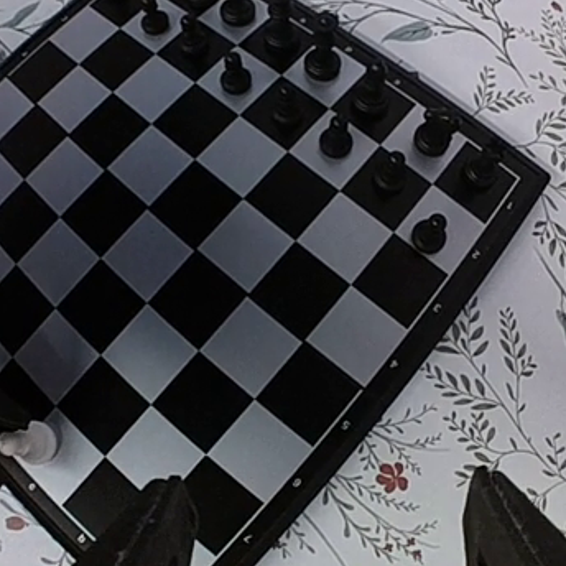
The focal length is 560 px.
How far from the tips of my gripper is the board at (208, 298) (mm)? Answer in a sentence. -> The distance separating the board at (208, 298) from the fingertips is 154 mm.
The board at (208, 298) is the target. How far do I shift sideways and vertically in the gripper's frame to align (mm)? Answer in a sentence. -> It's 48 mm left and 47 mm down in the gripper's frame.
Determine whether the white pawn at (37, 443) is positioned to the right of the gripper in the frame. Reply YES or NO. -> NO
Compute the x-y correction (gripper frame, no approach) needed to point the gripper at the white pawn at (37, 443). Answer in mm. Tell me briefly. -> Move the gripper 119 mm left and 85 mm down.
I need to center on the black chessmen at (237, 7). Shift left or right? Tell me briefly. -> The black chessmen at (237, 7) lies to the gripper's left.
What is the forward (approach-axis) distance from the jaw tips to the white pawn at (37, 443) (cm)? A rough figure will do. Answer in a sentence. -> The approach depth from the fingertips to the white pawn at (37, 443) is about 8 cm.
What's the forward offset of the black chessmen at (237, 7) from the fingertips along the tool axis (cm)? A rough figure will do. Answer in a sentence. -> The approach depth from the fingertips to the black chessmen at (237, 7) is about 25 cm.
